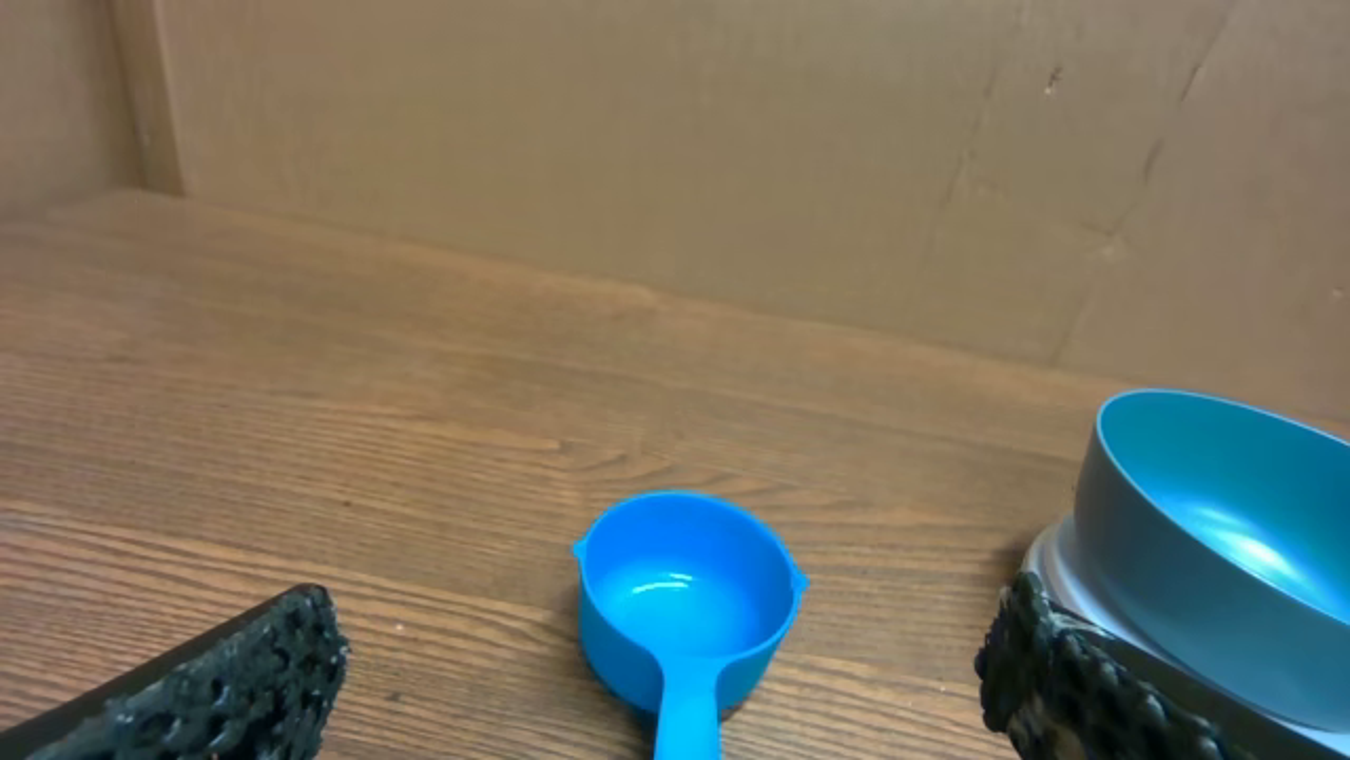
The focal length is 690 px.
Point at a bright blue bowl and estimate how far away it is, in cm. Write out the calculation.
Location: (690, 579)
Endpoints: (622, 697), (728, 503)
Size in pixels = sqrt((728 - 622)^2 + (697 - 503)^2) = 221 px
Physical size ≈ 9.4 cm
Distance from the camera = focal length * physical size / size in pixels = 690 * 9.4 / 221 = 29.3 cm
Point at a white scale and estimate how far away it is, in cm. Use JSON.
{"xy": [1051, 556], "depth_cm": 33.6}
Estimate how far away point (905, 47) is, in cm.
51.9
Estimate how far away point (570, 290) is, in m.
0.59
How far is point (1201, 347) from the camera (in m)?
0.61
